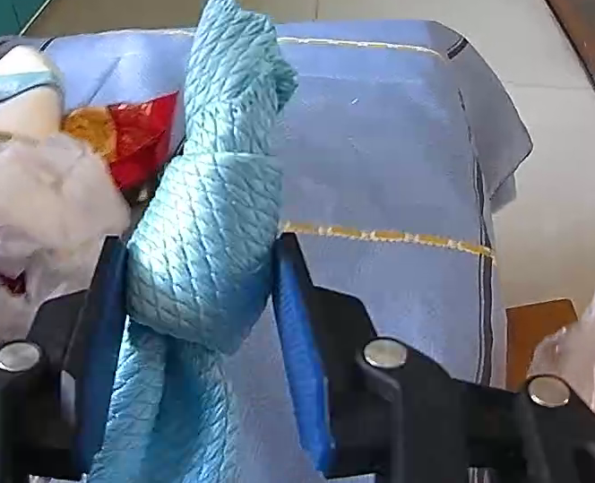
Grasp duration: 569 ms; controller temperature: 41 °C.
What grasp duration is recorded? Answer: 569 ms
Of pixel 152,90 and the light blue quilted cloth located at 213,177, which has the smaller depth? Answer: light blue quilted cloth located at 213,177
What's the depth to pixel 247,48? I need it in centimetres. Answer: 11.0
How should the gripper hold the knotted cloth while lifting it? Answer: Firmly, around the thick knot.
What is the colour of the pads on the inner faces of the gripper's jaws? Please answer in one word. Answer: Blue
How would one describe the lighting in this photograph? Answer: The scene is brightly and fairly evenly lit.
